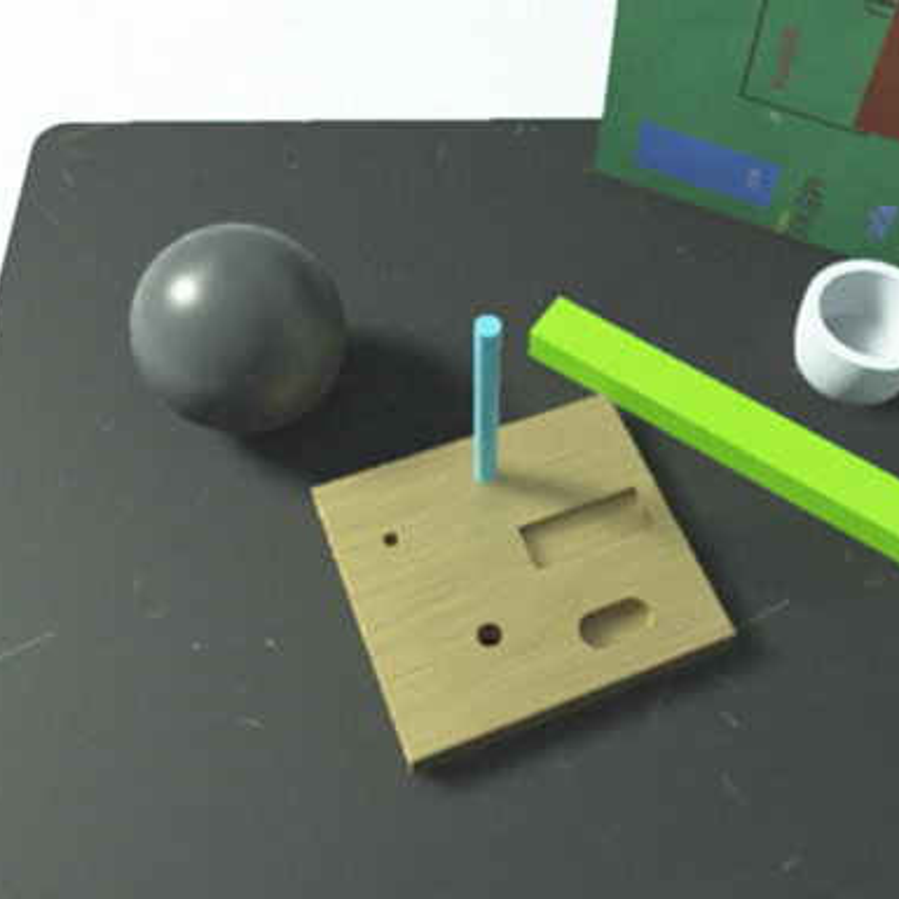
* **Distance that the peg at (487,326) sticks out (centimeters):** 6.6
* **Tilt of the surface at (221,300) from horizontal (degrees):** 23
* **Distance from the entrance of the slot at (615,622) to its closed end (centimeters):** 0.7
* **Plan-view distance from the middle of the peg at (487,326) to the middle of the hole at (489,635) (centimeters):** 4.7
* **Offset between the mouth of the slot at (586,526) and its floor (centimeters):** 0.4
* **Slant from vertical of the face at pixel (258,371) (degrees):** 27
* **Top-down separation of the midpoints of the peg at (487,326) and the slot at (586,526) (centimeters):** 3.1
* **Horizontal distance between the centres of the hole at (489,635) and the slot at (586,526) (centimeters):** 4.0
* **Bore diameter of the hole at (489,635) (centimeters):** 0.7
